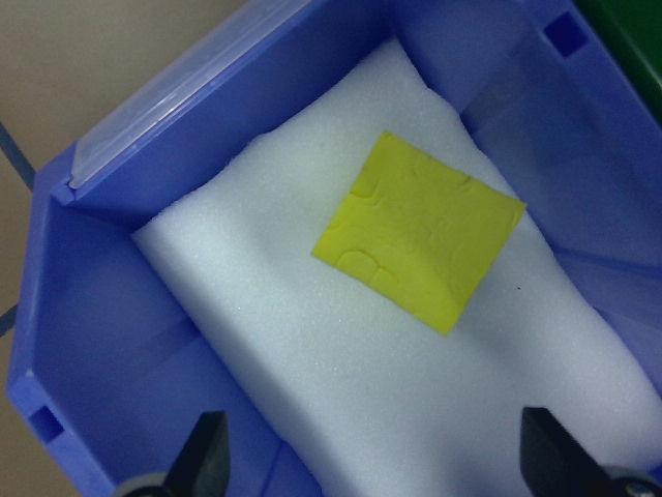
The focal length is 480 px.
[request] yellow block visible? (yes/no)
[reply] Yes.
